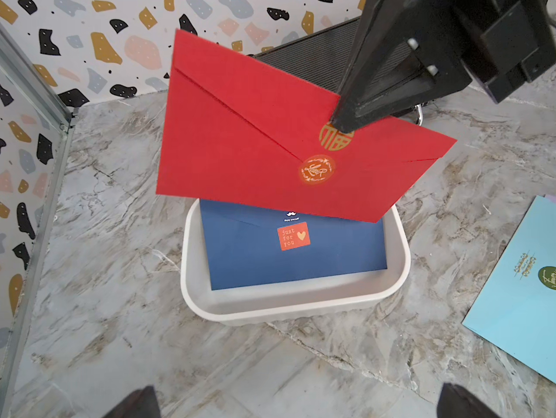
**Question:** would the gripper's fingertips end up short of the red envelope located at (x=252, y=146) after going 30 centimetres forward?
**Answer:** No.

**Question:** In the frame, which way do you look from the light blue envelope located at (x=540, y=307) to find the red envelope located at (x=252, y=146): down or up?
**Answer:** Up.

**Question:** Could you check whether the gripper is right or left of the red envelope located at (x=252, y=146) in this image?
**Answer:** Right.

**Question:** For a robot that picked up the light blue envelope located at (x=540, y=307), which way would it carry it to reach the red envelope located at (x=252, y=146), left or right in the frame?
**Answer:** Left.

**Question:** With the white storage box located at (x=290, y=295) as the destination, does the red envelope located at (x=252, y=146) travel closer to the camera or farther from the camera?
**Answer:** Farther.

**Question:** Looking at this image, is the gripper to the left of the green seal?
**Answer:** Yes.

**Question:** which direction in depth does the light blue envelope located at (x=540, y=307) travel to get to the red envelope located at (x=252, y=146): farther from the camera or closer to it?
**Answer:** Closer.

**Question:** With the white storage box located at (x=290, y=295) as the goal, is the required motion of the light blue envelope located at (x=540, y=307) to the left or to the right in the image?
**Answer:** Left.

